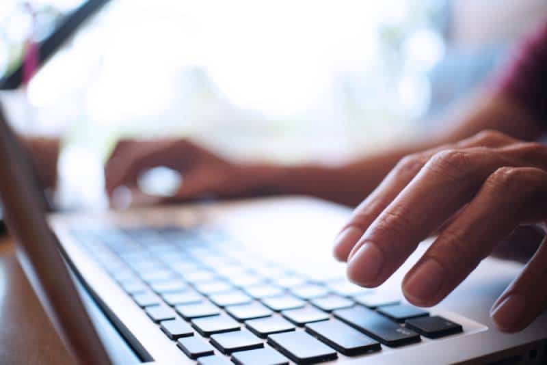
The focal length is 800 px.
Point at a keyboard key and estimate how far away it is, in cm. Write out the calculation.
Position in the image: (377, 326)
Edges: (335, 310), (417, 342)
Size in pixels = √((417 - 335)² + (342 - 310)²) = 88 px
Physical size ≈ 2.8 cm
Depth = focal length · physical size / size in pixels = 800 · 2.8 / 88 = 25.5 cm
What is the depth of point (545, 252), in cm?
26.2
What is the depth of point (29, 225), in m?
0.192
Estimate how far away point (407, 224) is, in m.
0.259
